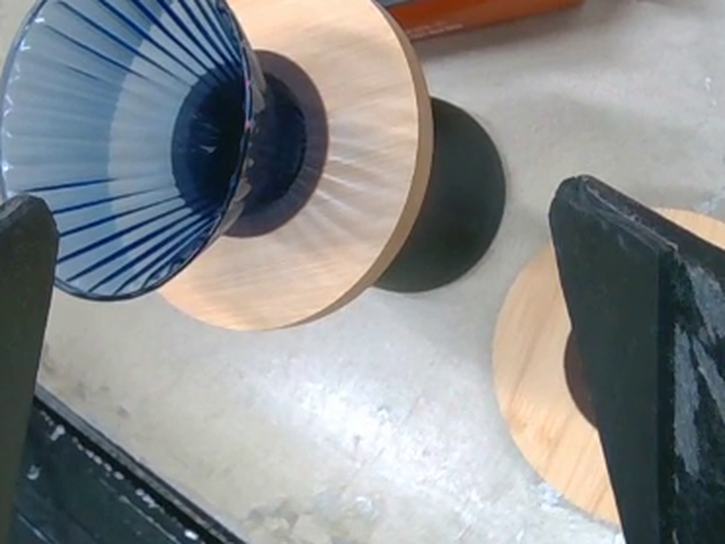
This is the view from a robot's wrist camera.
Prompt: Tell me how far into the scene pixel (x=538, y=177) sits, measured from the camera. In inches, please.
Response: 14.9

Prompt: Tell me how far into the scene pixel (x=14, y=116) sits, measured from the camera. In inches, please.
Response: 9.5

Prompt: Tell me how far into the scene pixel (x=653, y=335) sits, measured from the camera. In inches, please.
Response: 4.3

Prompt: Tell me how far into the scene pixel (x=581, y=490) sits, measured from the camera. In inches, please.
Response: 13.8

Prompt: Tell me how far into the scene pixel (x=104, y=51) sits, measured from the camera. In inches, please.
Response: 9.7

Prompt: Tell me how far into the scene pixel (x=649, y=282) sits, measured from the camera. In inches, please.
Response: 4.4

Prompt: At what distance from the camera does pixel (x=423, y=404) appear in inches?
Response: 16.1

